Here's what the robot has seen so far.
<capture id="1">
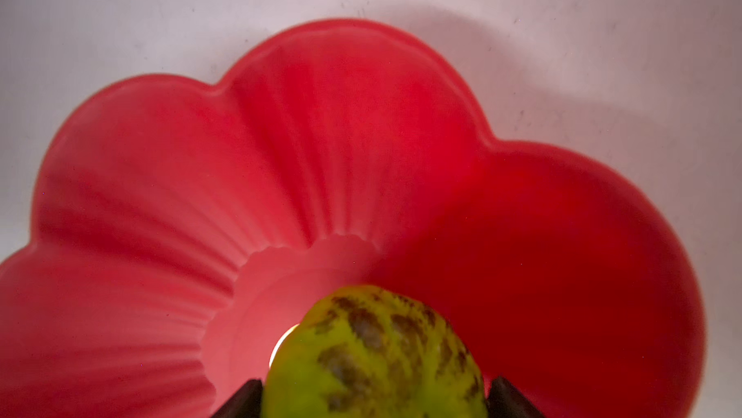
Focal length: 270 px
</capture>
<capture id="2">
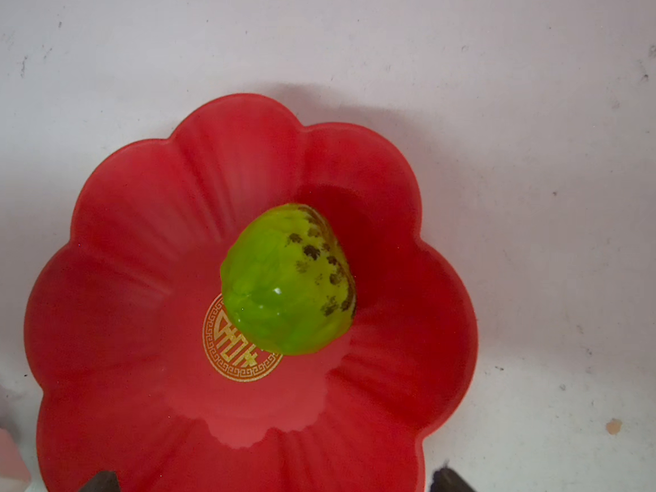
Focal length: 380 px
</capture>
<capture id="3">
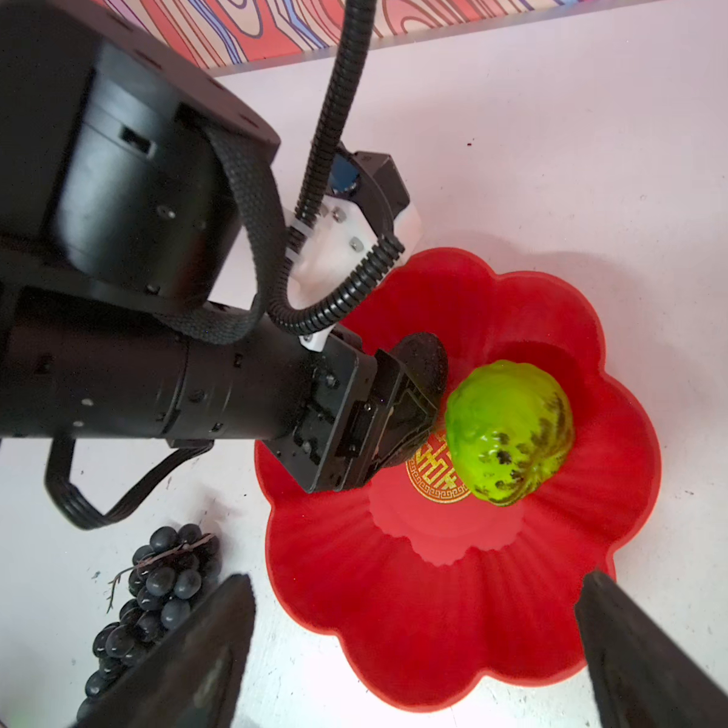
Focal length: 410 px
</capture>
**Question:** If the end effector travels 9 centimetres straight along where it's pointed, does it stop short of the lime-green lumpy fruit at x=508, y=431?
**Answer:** yep

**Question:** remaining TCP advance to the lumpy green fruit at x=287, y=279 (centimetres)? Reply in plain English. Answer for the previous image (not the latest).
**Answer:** Counting only the direction the gripper points, the lumpy green fruit at x=287, y=279 is ahead of the jaw tips by 9.3 centimetres.

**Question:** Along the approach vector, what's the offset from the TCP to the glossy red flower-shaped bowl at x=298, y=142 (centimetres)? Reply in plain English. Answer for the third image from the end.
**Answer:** Along the tool axis, the glossy red flower-shaped bowl at x=298, y=142 sits beyond the tool tip by 4.6 centimetres.

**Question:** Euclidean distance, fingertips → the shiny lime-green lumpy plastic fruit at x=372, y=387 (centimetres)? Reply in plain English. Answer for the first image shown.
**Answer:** The shiny lime-green lumpy plastic fruit at x=372, y=387 lies roughly 3.1 centimetres from the fingertips.

